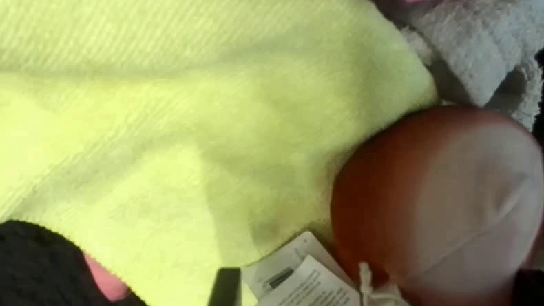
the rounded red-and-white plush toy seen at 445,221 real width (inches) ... 2.3
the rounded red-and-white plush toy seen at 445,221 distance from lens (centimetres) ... 14.3
